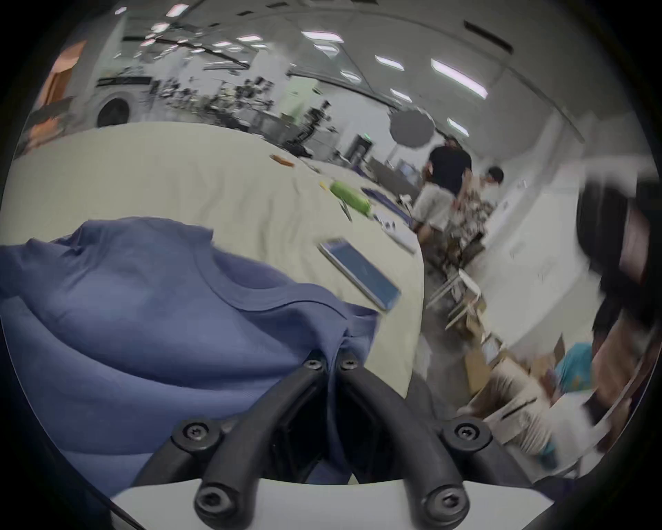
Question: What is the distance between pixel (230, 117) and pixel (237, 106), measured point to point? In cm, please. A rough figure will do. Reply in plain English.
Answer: It's about 41 cm.

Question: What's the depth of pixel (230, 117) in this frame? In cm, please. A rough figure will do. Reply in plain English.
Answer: Pixel (230, 117) sits about 321 cm away.

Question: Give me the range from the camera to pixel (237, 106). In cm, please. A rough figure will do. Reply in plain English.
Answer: Approximately 324 cm.

